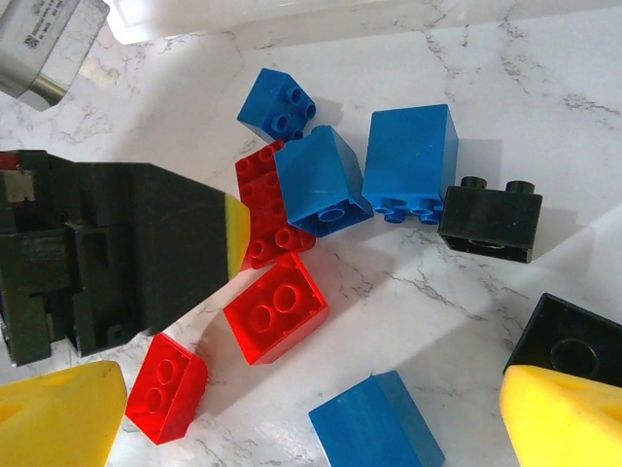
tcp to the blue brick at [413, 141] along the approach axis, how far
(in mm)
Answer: 86 mm
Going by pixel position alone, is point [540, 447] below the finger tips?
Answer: yes
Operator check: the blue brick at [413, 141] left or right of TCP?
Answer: right
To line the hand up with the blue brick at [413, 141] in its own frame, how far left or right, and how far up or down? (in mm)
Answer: right: 40 mm, then up: 42 mm
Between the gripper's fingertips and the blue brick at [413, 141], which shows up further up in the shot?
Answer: the blue brick at [413, 141]
